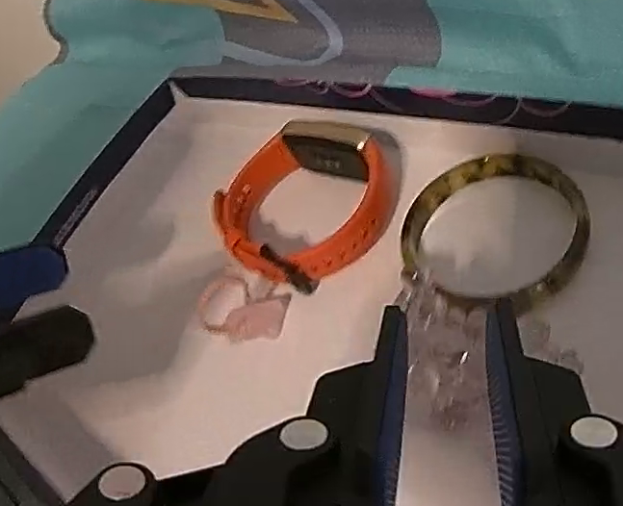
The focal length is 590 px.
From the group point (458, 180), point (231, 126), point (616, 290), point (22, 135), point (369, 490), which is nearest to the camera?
point (369, 490)

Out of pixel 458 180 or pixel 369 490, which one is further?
pixel 458 180

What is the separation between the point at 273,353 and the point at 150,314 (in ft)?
0.22

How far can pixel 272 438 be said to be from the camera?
0.279 ft

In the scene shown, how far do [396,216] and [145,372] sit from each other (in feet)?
0.37

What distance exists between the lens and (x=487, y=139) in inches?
7.66

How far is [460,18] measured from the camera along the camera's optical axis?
0.829 ft

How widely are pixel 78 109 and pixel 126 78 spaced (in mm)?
43

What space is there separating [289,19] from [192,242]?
158 millimetres

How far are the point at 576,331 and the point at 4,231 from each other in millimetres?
337

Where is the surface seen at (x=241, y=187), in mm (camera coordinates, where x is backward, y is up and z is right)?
(-235, 26, -28)

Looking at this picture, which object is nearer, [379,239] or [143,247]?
[379,239]

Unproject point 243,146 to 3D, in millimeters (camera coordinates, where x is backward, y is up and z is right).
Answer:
(-272, 48, -33)

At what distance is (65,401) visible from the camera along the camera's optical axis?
0.761 ft

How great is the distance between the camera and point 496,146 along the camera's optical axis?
194 mm

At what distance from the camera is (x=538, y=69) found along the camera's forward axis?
24.3 cm

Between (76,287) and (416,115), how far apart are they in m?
0.17

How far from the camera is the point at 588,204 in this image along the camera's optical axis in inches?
6.84

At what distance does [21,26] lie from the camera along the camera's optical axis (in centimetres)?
66.5

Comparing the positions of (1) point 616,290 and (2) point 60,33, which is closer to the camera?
(1) point 616,290

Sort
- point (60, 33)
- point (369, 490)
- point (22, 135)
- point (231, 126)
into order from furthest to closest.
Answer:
point (60, 33), point (22, 135), point (231, 126), point (369, 490)

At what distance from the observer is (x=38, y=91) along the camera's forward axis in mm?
470

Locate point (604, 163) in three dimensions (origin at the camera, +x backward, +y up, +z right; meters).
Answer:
(-0.172, 0.028, 0.094)
